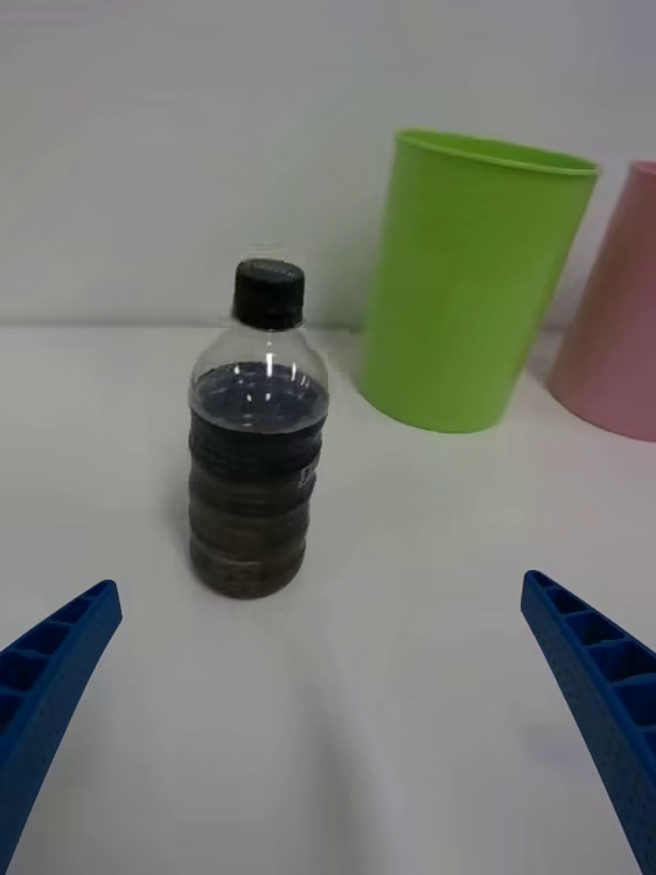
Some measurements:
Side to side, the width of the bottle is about 6 centimetres.
